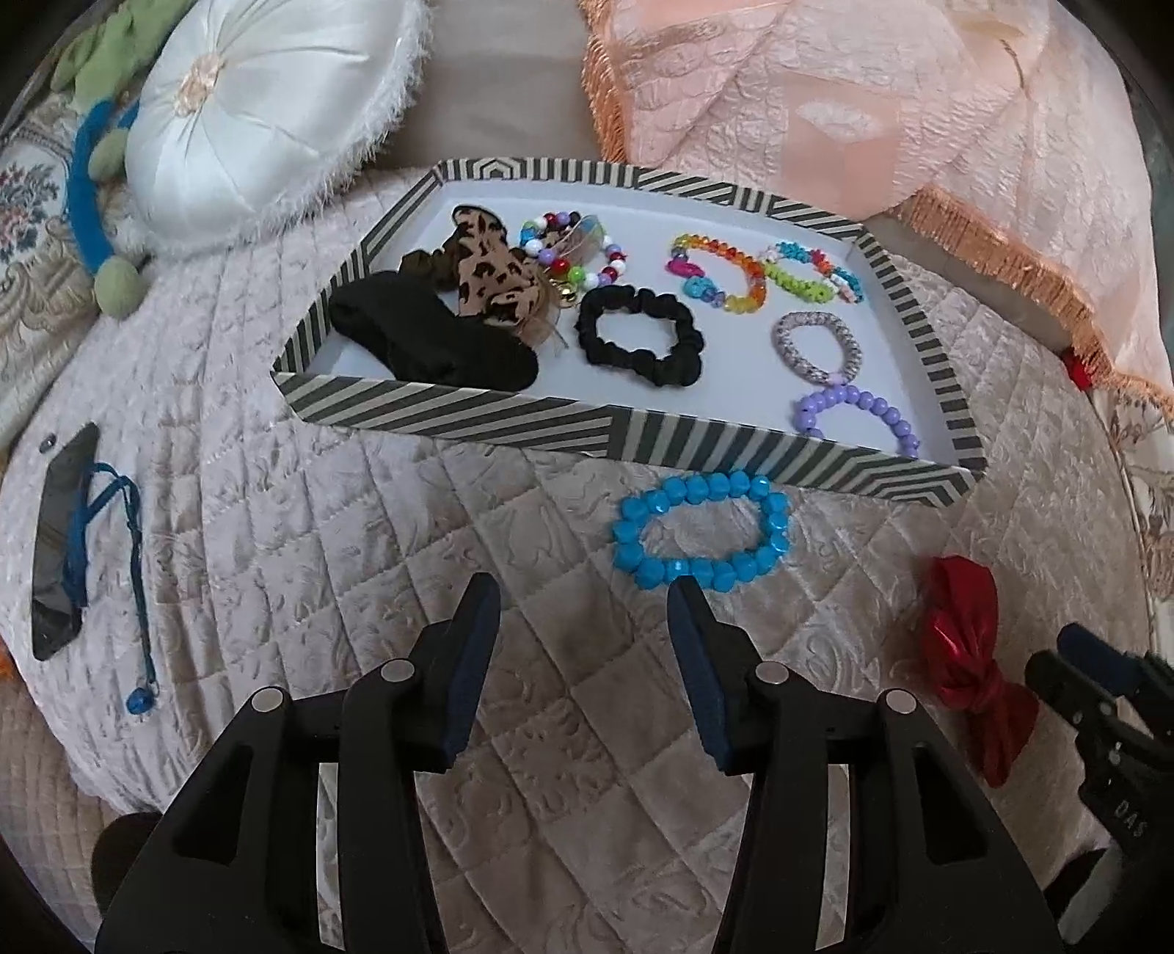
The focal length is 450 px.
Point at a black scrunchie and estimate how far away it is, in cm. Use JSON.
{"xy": [679, 369], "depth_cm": 19.3}
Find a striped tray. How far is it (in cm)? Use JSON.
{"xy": [596, 428], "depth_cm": 16.1}
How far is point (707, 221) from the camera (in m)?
0.286
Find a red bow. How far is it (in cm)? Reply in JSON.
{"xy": [952, 591], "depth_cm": 13.6}
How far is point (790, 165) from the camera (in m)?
0.286
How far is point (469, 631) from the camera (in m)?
0.091
